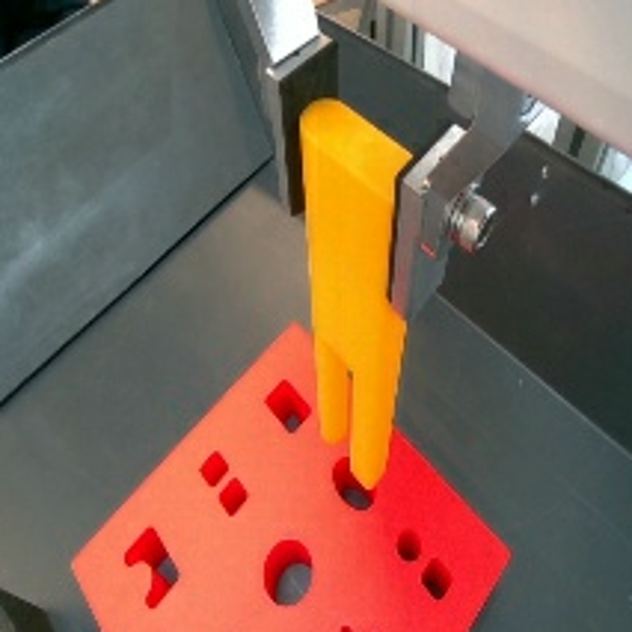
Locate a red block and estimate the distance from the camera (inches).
271,562, 13.5 inches

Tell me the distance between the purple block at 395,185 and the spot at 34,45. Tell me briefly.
I can't spot any purple block.

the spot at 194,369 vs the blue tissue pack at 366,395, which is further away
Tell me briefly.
I'd need a view that shows the blue tissue pack, and this one doesn't.

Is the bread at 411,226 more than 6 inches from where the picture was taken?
This photo doesn't show any bread.

